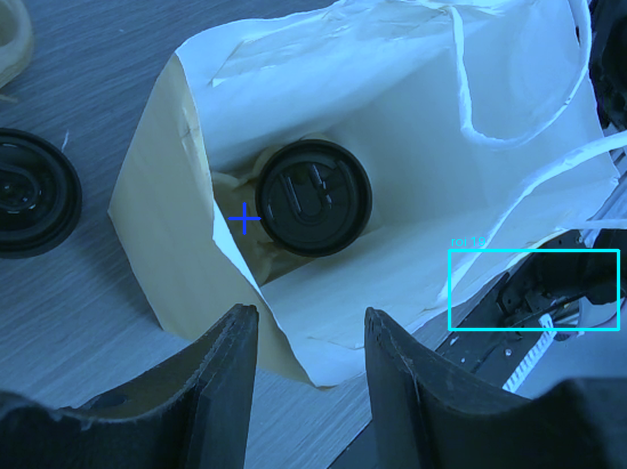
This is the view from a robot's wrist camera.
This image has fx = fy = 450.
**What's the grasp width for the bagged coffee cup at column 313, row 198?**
About 0.087 meters

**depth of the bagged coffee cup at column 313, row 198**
About 0.329 meters

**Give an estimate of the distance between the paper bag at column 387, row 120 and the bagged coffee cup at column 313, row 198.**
About 0.087 meters

